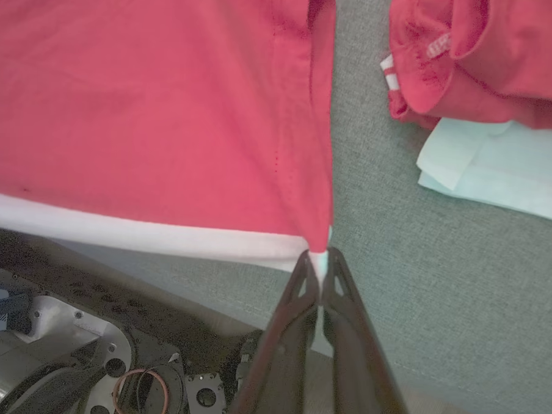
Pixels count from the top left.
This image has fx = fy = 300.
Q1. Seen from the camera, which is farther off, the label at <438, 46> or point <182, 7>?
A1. point <182, 7>

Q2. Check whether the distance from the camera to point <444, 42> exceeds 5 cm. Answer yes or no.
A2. yes

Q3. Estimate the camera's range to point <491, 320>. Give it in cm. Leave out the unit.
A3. 15.6

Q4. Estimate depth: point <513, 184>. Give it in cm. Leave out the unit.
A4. 14.1

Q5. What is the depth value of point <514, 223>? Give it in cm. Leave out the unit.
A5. 15.1

